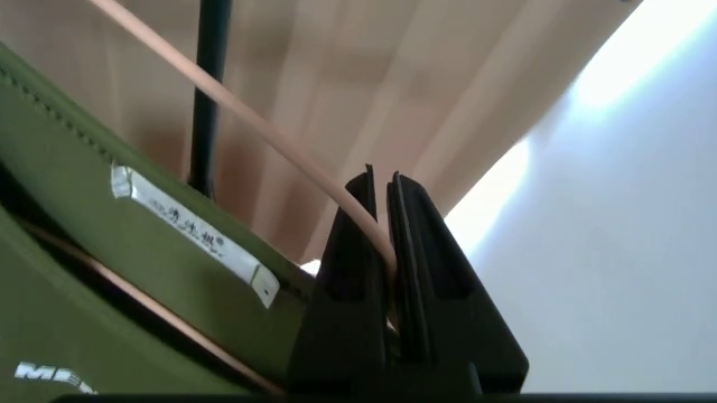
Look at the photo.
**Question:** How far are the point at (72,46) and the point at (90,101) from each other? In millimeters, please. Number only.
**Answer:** 111

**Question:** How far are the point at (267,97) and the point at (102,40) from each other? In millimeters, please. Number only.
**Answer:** 287

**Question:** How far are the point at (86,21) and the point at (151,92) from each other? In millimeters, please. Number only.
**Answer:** 149

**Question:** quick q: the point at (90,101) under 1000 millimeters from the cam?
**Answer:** Yep

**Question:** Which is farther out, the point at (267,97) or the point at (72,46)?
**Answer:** point at (267,97)

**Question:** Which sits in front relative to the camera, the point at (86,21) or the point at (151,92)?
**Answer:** point at (86,21)

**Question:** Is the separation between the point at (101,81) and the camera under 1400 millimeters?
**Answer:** Yep

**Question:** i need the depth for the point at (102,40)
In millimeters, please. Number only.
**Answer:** 543

